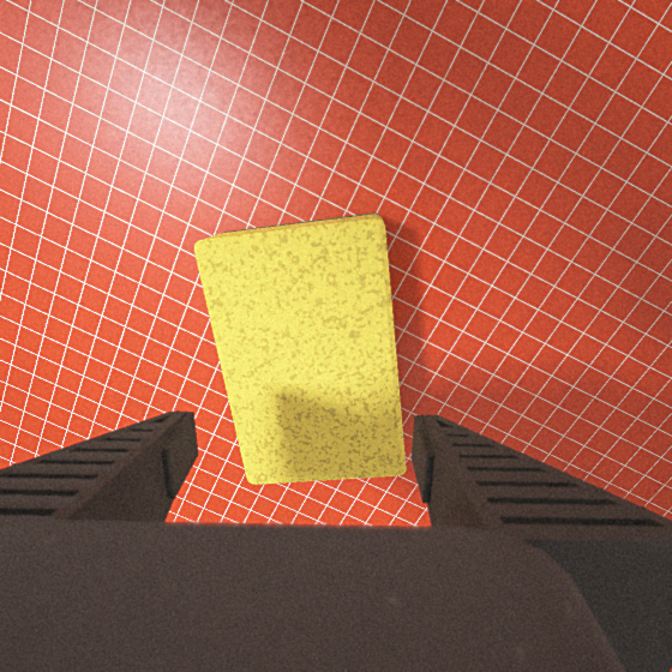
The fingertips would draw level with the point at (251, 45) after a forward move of 7.2 centimetres.
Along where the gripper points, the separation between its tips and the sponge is 4.1 centimetres.
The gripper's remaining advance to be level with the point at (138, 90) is 7.5 centimetres.
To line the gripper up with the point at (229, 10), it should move 2.9 centimetres left and 12.7 centimetres up.
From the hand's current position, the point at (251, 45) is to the left.
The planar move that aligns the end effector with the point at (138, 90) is 6.6 centimetres left and 10.2 centimetres up.
